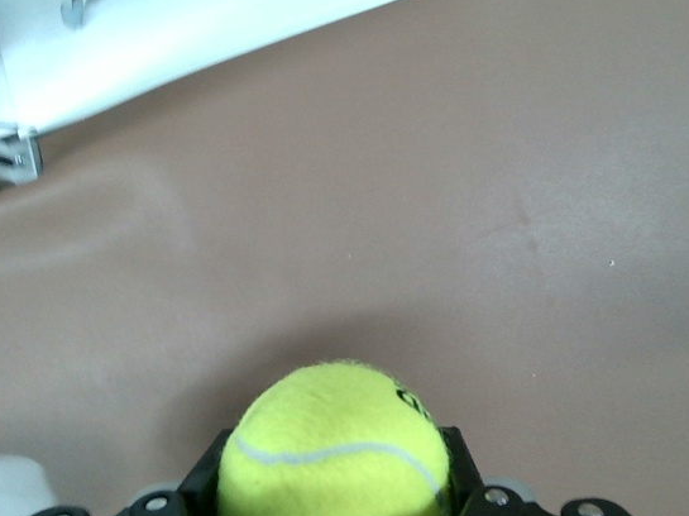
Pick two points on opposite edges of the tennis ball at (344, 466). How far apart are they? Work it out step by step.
Physical size ≈ 5.6 cm
Edge pixels: (220, 466), (448, 466)
Apparent size = 448 - 220 = 228 px
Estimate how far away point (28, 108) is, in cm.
46.1
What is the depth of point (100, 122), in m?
0.441
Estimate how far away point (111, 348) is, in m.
0.429
